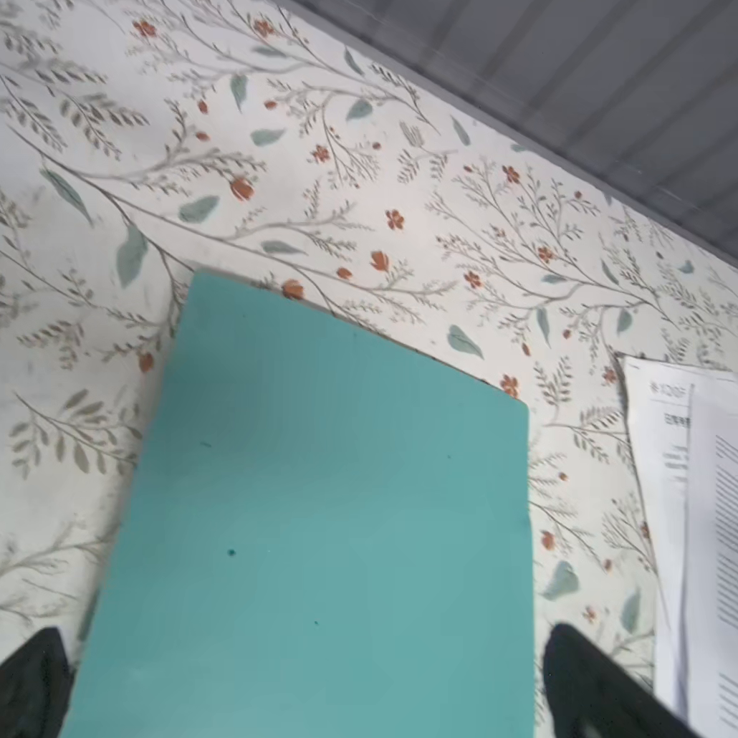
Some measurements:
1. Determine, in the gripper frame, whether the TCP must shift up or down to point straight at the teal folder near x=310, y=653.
down
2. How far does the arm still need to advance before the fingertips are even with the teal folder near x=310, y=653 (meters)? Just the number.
0.098
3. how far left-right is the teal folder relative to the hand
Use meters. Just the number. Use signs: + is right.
0.006
